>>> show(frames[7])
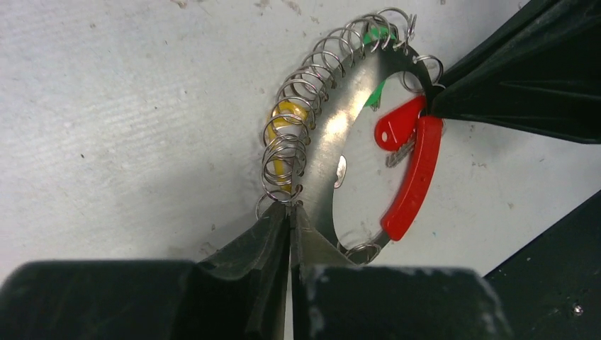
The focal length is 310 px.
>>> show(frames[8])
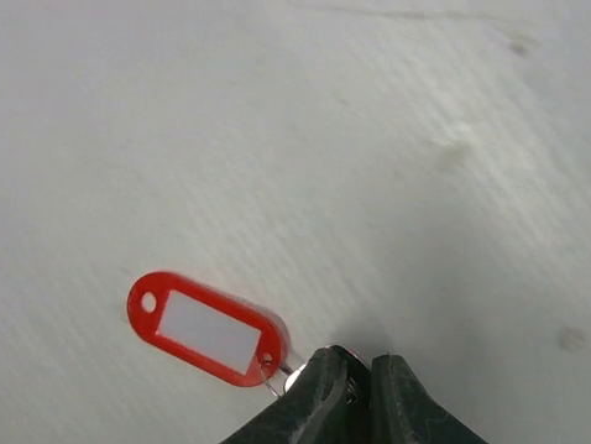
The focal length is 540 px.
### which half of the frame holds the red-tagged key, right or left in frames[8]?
Left.

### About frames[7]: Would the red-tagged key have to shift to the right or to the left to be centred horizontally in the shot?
Left.

